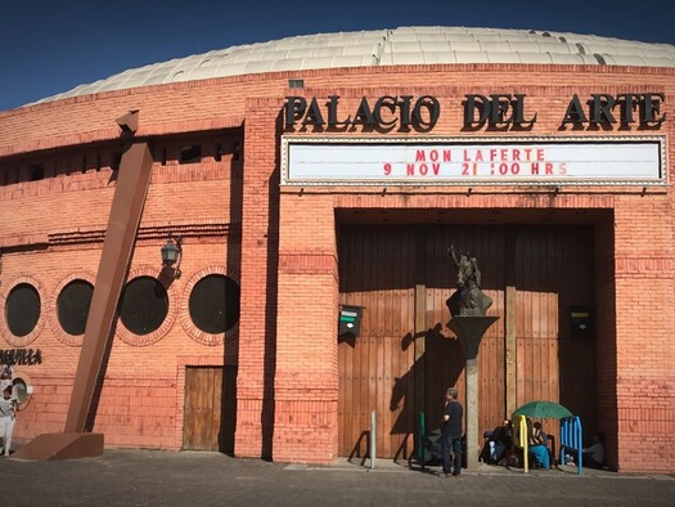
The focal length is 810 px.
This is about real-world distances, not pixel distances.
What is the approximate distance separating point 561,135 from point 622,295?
10.3 ft

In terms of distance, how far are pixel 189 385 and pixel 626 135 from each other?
992cm

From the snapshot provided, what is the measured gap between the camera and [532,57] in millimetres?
19566

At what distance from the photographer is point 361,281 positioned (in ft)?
53.8

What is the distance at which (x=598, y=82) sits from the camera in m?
16.1

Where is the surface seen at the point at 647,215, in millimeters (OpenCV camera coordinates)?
(5656, -693, 14517)

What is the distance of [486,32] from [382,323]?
1085cm

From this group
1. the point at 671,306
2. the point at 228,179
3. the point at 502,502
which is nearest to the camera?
the point at 502,502

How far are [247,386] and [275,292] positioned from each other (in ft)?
6.09

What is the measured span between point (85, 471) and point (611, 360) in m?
9.33

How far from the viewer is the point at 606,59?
19519 millimetres

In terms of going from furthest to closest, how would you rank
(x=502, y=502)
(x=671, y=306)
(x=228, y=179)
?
(x=228, y=179) → (x=671, y=306) → (x=502, y=502)

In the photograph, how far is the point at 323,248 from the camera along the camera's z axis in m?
15.0

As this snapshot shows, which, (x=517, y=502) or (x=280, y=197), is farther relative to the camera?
(x=280, y=197)

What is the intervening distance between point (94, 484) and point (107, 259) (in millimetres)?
6141

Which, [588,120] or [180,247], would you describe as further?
[180,247]

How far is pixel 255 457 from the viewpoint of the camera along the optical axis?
15.2 meters

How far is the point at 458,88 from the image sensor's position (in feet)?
49.9

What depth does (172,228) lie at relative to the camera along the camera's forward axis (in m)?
17.4

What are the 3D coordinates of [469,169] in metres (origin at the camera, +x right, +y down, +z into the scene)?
(2.47, -1.57, 14.92)

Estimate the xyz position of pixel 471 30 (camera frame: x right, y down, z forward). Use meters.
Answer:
(3.93, -6.55, 23.52)

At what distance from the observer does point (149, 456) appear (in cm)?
1549

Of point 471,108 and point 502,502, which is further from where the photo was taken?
point 471,108
